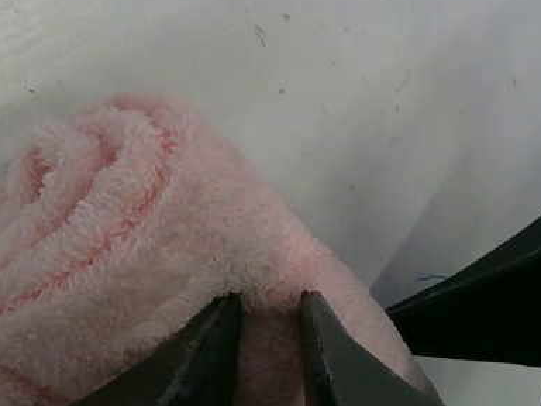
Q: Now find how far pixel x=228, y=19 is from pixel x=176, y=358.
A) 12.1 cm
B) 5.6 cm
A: A
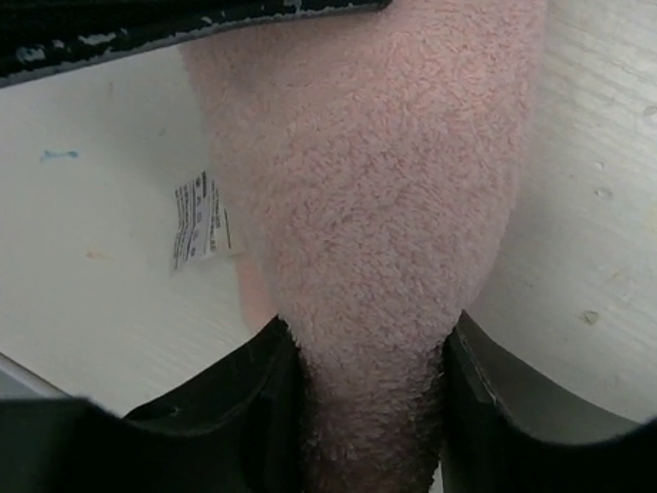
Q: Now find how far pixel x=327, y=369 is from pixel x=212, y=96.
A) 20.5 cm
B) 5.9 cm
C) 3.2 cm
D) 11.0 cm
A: B
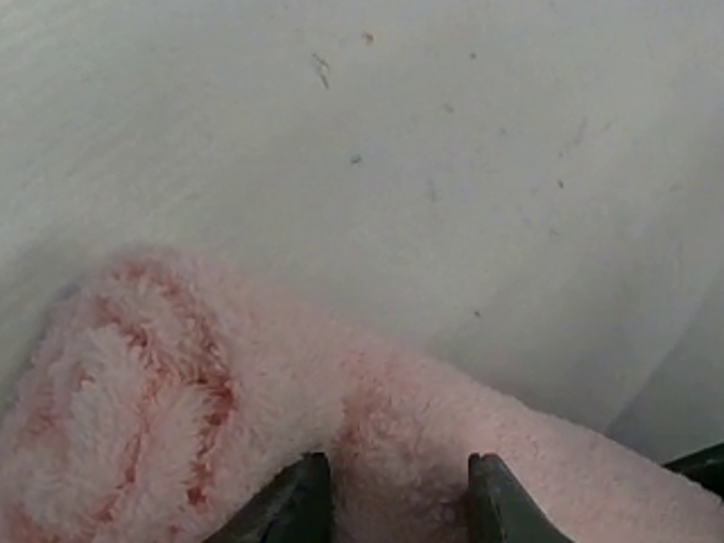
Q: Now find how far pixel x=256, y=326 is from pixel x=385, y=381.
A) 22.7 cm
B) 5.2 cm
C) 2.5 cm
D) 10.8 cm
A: C
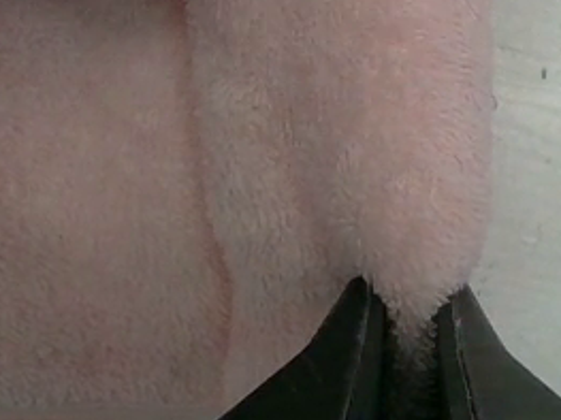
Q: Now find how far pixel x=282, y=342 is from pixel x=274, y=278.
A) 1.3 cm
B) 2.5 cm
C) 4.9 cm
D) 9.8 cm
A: A
